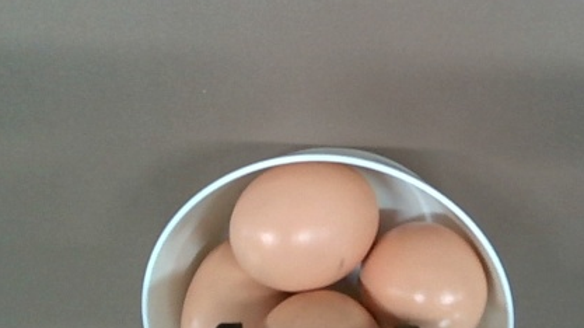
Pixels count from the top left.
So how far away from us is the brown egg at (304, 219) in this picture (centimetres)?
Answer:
About 15.9 cm
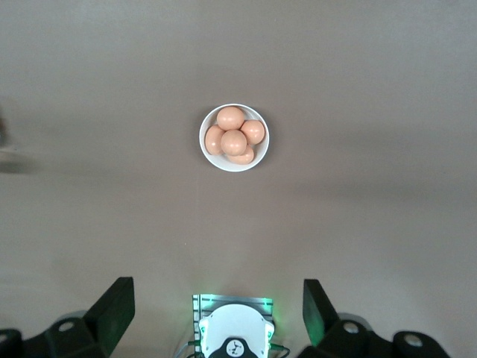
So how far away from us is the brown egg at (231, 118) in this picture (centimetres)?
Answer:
About 47.7 cm
